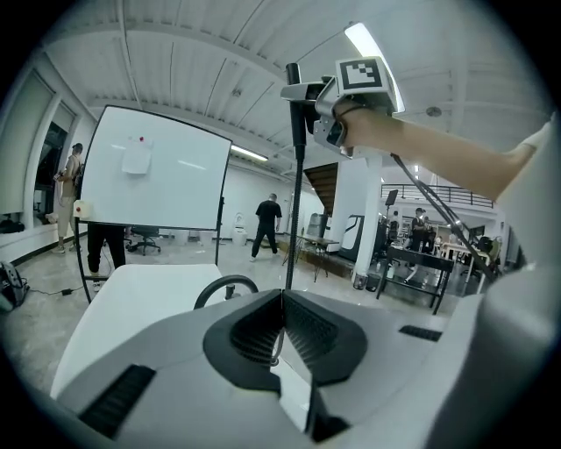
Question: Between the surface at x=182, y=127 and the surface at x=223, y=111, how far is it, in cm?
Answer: approximately 189.2 centimeters

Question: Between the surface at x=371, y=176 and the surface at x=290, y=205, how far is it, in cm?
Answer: approximately 351.6 centimeters

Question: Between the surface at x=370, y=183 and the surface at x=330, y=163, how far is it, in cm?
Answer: approximately 133.4 centimeters

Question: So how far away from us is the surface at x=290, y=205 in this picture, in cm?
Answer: approximately 550.6 centimeters

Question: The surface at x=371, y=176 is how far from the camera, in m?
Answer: approximately 2.277 meters

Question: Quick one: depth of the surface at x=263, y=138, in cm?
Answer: approximately 301.7 centimeters

